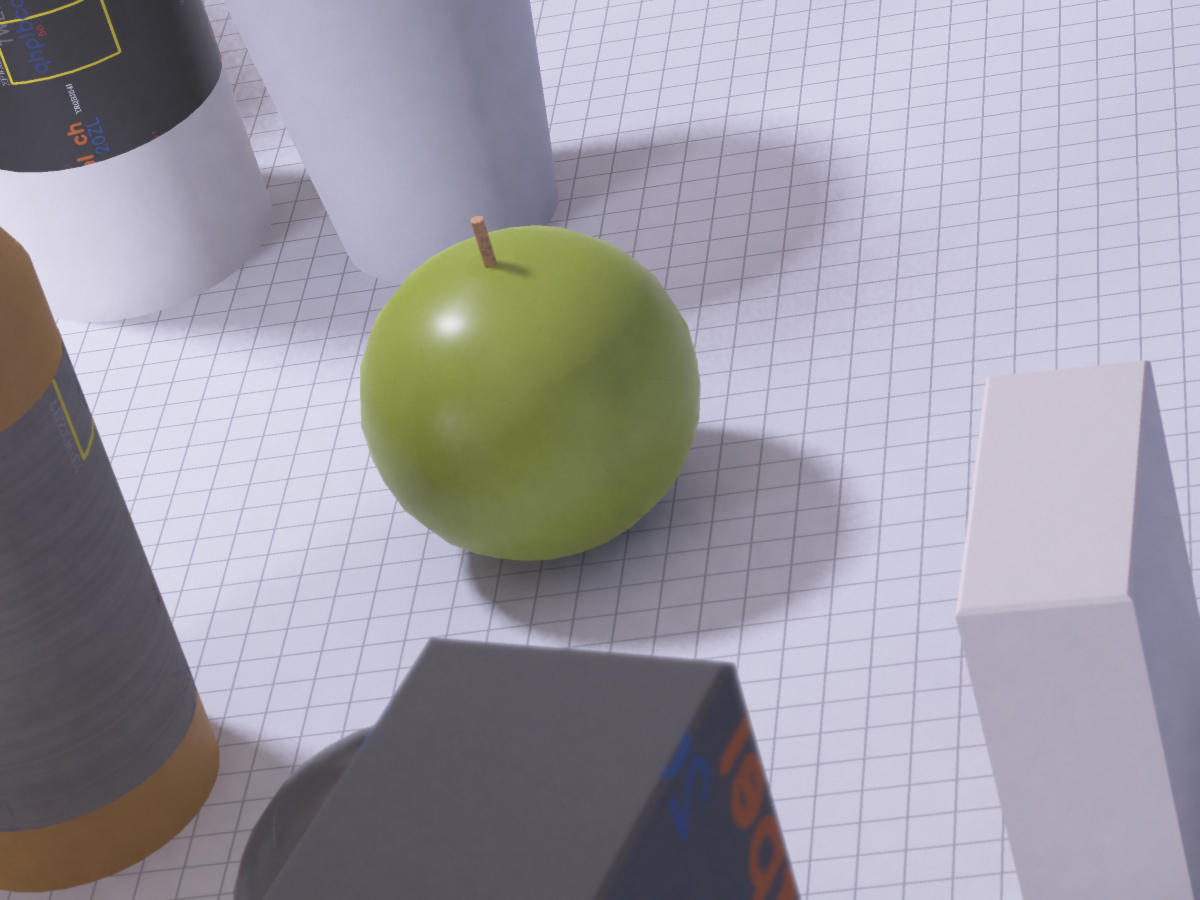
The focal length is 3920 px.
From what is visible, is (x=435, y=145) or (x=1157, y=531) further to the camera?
(x=435, y=145)

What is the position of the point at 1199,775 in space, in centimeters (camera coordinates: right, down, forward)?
(10.0, 5.4, 65.4)

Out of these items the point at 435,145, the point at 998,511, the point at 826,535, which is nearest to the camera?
the point at 998,511

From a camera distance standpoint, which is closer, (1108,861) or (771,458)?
(1108,861)

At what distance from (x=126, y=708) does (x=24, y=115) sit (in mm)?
186

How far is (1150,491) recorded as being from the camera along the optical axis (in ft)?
2.063

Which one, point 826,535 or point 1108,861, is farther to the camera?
point 826,535

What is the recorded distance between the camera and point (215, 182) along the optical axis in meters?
0.863

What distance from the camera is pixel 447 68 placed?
2.678 ft

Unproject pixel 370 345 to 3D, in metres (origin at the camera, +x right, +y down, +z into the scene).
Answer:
(-0.043, -0.020, 0.743)

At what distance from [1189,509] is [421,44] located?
194mm

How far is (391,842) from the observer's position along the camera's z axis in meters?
0.413

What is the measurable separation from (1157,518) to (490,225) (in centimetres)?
24.6

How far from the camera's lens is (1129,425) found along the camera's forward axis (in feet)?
2.069

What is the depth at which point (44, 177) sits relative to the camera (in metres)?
0.849

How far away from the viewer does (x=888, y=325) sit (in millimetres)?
796

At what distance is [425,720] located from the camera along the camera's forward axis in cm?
42.8

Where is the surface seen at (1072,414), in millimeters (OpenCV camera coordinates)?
(77, -6, 637)

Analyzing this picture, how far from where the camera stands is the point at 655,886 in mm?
410

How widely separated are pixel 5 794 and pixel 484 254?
0.133m

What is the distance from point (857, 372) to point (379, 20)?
0.401 feet

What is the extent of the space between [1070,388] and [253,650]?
0.191 m

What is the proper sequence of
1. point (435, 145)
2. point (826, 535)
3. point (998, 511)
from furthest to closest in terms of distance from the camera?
point (435, 145)
point (826, 535)
point (998, 511)
